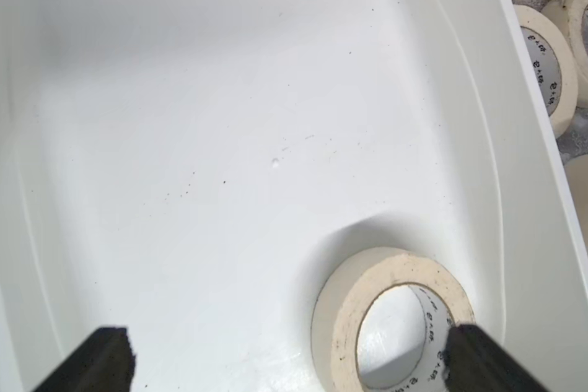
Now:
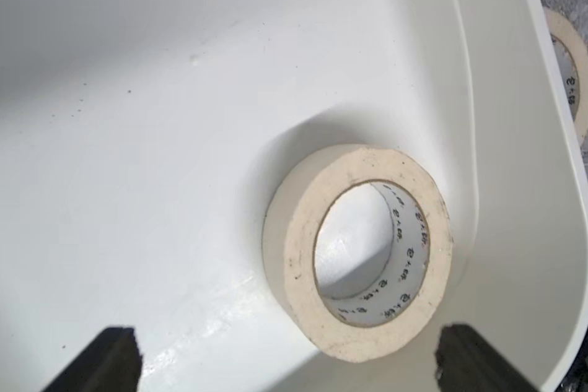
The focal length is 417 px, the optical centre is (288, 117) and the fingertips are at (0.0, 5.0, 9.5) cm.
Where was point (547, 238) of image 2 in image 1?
[567, 361]
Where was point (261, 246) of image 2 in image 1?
[311, 328]
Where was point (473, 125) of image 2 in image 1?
[501, 245]
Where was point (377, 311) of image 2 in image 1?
out of view
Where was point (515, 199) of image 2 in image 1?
[539, 319]
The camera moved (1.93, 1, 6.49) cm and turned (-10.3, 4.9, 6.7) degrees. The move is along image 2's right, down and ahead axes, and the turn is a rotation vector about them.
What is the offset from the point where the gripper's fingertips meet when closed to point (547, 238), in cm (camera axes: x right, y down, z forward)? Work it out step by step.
Same point in image 1: (567, 361)
Lens distortion: small
With the camera's turn undone = (567, 361) rotated by (10.3, -4.9, -6.7) degrees = (519, 233)
Shift in x = 519 - 547 = -28 px
Pixels from centre = 519 - 288 = 231 px
Depth = (focal length * move right - pixels from centre * move ahead) / shift = (417 * 1.93 - 231 * 6.49) / (-28) = (804.81 - 1499.19) / (-28) = -694.38 / (-28) = 24.8 cm
Right of the camera: about 15.5 cm
Down from the camera: about 6.7 cm
Offset = (right, down, depth) - fingertips = (15.5, 6.7, 24.8) - (0.0, 5.0, 9.5) = (15.5, 1.7, 15.3) cm
Would the fingertips close on that exact spot? no
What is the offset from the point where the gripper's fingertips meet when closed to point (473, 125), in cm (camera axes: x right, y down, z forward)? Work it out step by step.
Same point in image 1: (501, 245)
Lens distortion: small, but non-square pixels can throw off triangulation
Depth: about 27.8 cm
Right of the camera = (x - centre x) * depth / focal length = (473 - 288) * 27.8 / 417 = 12.3 cm
Down from the camera = (y - centre y) * depth / focal length = (125 - 117) * 27.8 / 417 = 0.5 cm
Offset = (right, down, depth) - fingertips = (12.3, 0.5, 27.8) - (0.0, 5.0, 9.5) = (12.3, -4.5, 18.3) cm
Would the fingertips close on that exact spot? no
